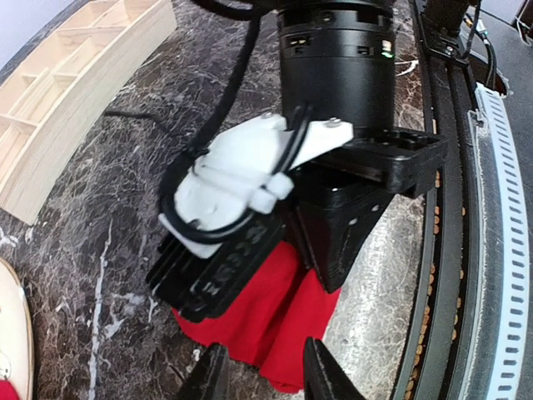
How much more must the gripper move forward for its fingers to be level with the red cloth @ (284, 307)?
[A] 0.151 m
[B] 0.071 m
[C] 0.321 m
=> [B]
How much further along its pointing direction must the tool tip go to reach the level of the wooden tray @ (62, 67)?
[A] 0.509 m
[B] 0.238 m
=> [B]
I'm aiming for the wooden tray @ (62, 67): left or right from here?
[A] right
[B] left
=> [B]
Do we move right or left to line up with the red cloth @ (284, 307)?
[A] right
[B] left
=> [A]
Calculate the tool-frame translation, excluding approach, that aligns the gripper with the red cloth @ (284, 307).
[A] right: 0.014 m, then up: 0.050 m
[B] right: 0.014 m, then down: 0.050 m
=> [B]
